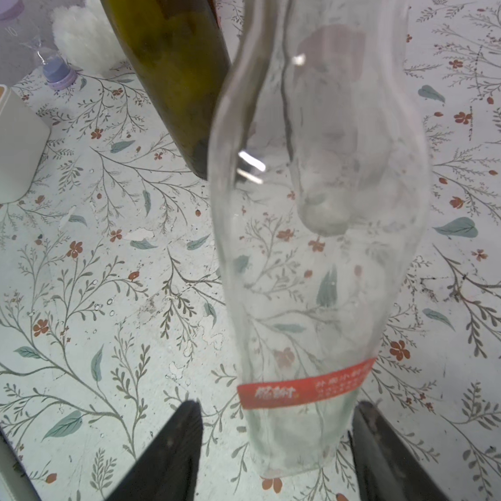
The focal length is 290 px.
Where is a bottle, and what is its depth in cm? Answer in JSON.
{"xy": [167, 31], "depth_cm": 20.2}
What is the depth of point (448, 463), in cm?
19.3
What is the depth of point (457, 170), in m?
0.285
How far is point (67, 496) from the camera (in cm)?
22.0
